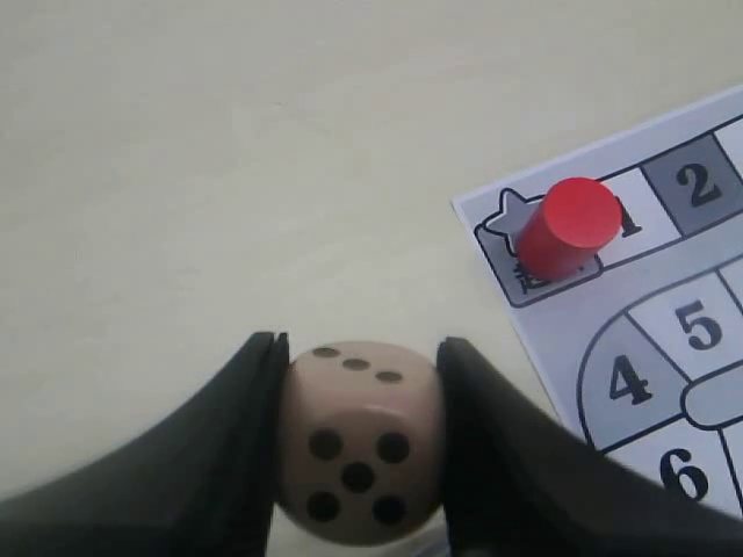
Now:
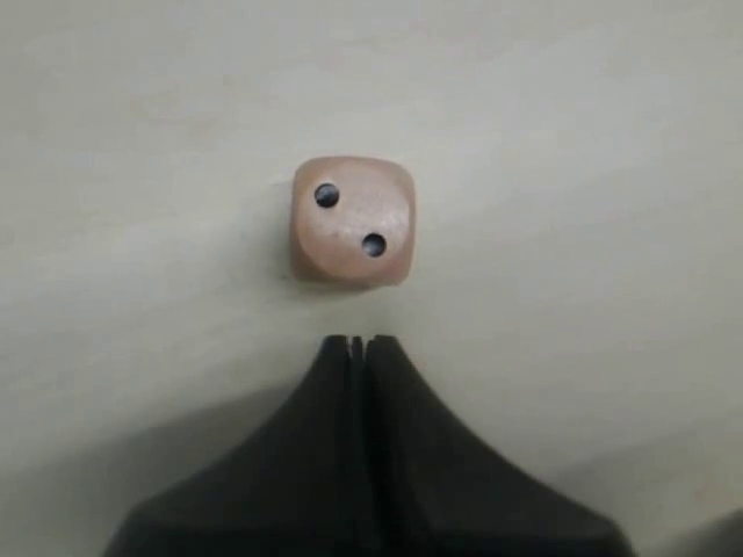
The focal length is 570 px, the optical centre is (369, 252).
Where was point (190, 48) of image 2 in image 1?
[100, 281]
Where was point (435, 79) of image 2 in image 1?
[230, 284]
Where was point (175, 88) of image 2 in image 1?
[91, 303]
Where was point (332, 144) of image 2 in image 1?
[172, 324]
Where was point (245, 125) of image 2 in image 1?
[125, 319]
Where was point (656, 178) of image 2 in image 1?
[357, 327]
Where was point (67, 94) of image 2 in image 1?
[36, 312]
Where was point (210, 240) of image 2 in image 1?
[102, 384]
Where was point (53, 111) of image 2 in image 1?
[28, 321]
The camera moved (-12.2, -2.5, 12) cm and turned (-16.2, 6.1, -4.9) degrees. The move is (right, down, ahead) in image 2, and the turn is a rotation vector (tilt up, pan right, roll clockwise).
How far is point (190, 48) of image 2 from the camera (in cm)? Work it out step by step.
Match in image 1: (100, 281)
Lens distortion: small
Corrected for the turn = (100, 281) rotated by (16.2, -6.1, 4.9) degrees = (16, 86)
Shift in x = 16 - 190 = -174 px
Pixels from centre = 16 - 369 = -353 px
Depth = (focal length * move right - pixels from centre * move ahead) / shift = (570 * (-12.2) - (-353) * 12) / (-174) = (-6954 - (-4236)) / (-174) = -2718 / (-174) = 15.6 cm
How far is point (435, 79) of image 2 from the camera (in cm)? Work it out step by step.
Match in image 1: (230, 284)
Lens distortion: small
Corrected for the turn = (230, 284) rotated by (16.2, -6.1, 4.9) degrees = (163, 103)
Shift in x = 163 - 435 = -272 px
Pixels from centre = 163 - 369 = -206 px
Depth = (focal length * move right - pixels from centre * move ahead) / shift = (570 * (-12.2) - (-206) * 12) / (-272) = (-6954 - (-2472)) / (-272) = -4482 / (-272) = 16.5 cm
